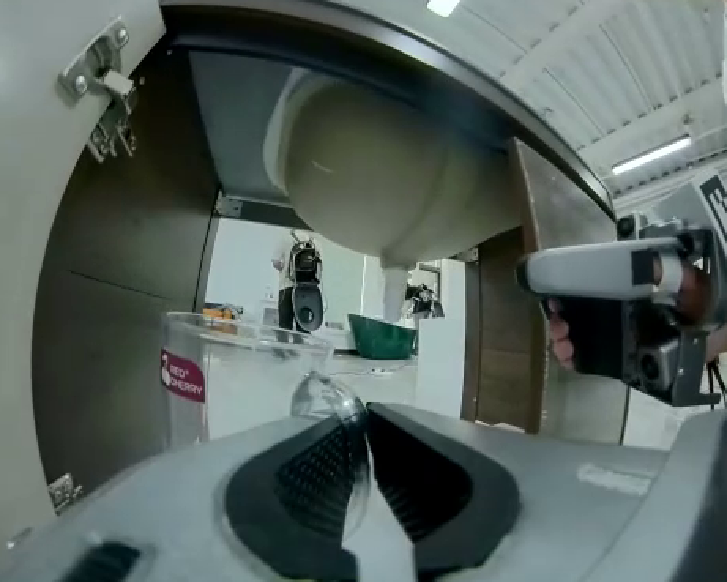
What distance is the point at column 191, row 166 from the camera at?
roughly 29.5 cm

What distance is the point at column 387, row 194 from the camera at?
roughly 31.8 cm

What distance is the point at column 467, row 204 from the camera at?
roughly 32.1 cm

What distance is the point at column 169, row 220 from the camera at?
roughly 26.2 cm

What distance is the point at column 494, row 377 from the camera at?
roughly 61.2 cm

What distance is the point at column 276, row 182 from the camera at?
roughly 45.3 cm

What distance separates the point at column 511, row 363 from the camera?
roughly 56.9 cm

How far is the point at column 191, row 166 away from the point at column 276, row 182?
roughly 18.3 cm

